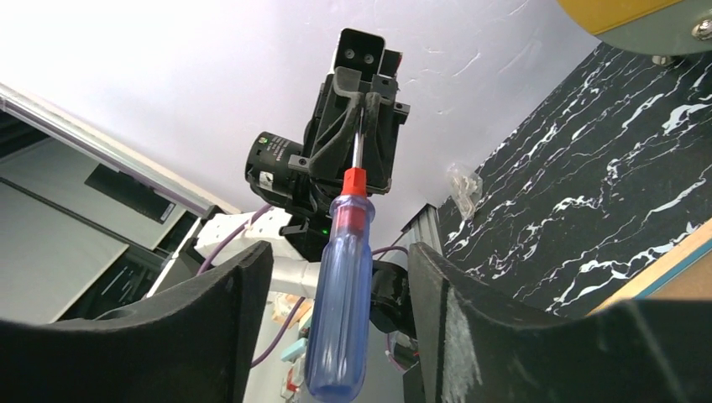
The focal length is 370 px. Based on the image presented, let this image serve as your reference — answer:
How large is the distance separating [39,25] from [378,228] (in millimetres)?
769

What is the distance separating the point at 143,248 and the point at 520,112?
9.815ft

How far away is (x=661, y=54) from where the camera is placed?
0.418m

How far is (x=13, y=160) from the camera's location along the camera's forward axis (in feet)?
9.153

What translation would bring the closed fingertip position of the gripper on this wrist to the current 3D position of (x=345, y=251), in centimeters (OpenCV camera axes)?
(0.3, 0.1, -0.5)

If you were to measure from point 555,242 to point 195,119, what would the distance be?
2.246ft

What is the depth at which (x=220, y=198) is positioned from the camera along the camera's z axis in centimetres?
83.9

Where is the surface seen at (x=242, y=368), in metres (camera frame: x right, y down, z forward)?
(-0.036, 0.051, 0.113)

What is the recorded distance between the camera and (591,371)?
0.142ft

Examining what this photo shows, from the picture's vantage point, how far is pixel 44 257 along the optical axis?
246.4cm

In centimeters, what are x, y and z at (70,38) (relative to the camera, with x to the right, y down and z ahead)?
(-53.4, -31.2, 67.3)

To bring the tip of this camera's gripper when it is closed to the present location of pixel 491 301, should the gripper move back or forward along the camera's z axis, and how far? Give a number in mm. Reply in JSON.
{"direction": "back", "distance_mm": 66}

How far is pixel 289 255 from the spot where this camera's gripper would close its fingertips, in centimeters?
33.2

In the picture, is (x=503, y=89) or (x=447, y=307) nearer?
(x=447, y=307)

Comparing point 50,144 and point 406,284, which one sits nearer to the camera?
point 406,284

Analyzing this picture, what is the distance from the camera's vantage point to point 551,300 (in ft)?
1.349

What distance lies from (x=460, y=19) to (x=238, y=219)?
1.601 feet

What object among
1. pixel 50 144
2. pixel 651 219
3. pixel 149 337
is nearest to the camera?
pixel 149 337

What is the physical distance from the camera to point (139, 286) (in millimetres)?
2726

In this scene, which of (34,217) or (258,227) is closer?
(258,227)

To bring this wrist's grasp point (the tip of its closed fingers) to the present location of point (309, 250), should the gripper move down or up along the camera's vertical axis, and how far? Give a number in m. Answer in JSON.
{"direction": "down", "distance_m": 0.035}

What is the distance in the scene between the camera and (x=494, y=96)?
673 millimetres

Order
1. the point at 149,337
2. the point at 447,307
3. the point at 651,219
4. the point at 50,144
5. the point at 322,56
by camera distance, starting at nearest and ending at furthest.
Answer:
the point at 149,337 → the point at 447,307 → the point at 651,219 → the point at 322,56 → the point at 50,144

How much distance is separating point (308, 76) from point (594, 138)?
1.573 feet

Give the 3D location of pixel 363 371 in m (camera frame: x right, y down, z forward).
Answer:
(0.002, 0.056, 0.121)

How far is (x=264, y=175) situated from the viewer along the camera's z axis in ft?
1.170

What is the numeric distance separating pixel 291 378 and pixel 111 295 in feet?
7.648
